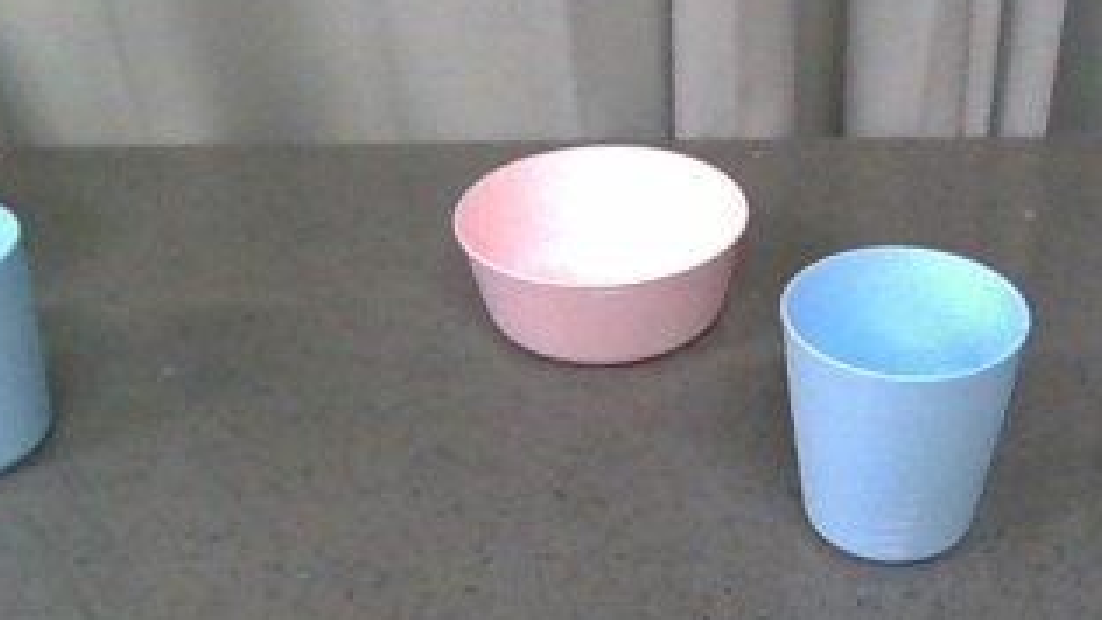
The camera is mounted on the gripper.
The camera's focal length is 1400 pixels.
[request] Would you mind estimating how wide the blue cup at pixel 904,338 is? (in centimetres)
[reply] About 6.7 centimetres.
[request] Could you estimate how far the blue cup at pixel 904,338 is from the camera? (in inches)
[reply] About 18.7 inches.
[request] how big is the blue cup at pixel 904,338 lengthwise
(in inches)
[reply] About 4.0 inches.
